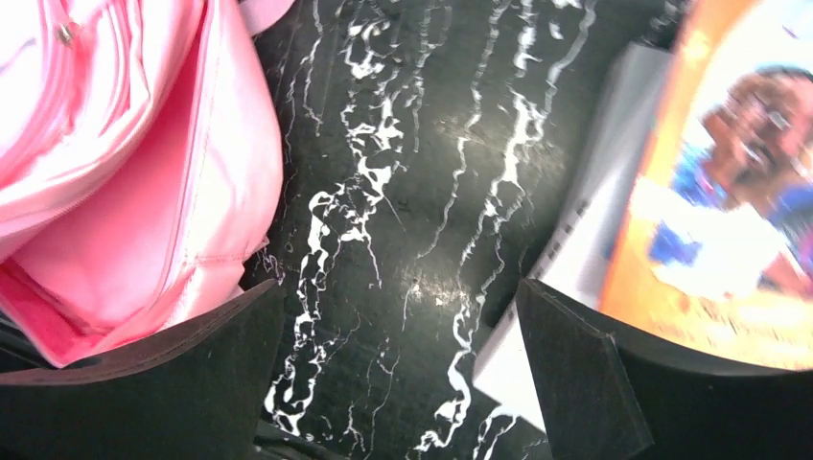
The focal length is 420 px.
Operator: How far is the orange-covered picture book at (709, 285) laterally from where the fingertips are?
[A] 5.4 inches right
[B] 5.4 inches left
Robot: A
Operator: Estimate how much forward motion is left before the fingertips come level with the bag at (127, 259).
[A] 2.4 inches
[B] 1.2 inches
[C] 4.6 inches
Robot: C
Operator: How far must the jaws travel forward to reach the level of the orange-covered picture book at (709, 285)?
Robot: 0.7 inches
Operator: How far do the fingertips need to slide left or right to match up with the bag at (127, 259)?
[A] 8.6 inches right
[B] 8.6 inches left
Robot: B
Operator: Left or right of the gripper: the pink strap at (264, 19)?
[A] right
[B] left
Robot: B
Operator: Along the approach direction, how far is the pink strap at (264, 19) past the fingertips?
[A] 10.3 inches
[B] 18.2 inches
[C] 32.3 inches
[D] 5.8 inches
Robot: A
